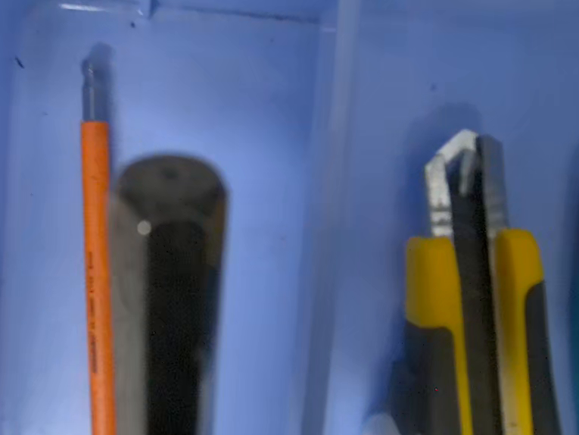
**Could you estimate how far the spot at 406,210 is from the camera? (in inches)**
5 in

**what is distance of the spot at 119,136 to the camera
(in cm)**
18 cm

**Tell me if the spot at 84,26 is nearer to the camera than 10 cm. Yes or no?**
no

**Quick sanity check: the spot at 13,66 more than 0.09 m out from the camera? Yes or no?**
yes

